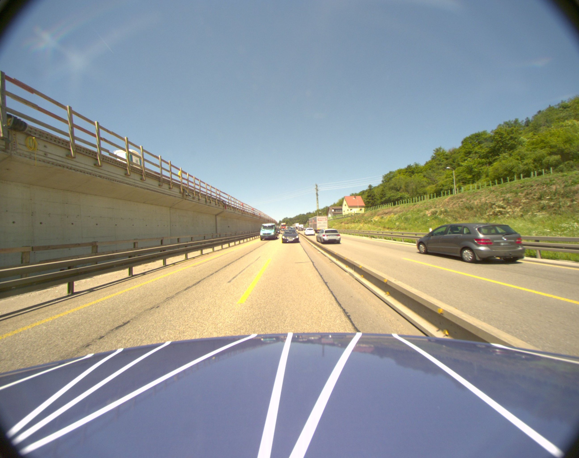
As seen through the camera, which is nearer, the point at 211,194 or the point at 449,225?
the point at 211,194

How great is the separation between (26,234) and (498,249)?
1661 centimetres

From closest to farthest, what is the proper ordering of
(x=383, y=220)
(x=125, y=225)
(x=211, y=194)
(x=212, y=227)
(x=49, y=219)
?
(x=49, y=219) < (x=125, y=225) < (x=211, y=194) < (x=212, y=227) < (x=383, y=220)

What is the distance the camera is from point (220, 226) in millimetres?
27289

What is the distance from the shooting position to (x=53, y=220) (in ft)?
27.1

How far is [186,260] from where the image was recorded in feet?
37.3

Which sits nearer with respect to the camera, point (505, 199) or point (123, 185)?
point (123, 185)

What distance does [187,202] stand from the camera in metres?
16.9

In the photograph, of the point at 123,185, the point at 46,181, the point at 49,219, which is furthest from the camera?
the point at 123,185

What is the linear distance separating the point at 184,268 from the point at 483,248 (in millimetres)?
12008

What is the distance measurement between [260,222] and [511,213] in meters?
53.4

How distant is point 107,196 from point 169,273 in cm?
606

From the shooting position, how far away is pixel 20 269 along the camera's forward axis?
7.21m

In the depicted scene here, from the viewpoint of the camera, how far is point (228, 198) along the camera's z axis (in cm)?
2790

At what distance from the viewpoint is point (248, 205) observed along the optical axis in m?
40.6

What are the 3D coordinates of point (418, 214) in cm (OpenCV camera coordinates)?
(2096, -268, 3319)

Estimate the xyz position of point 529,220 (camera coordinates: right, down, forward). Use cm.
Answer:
(2018, -88, 1721)

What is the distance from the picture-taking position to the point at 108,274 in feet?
20.3

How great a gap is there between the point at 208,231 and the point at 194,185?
706 centimetres

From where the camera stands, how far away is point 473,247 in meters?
7.73

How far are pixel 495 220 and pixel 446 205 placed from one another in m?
10.2

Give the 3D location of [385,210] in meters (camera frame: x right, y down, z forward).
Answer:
(21.71, -4.69, 46.54)

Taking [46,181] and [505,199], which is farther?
[505,199]
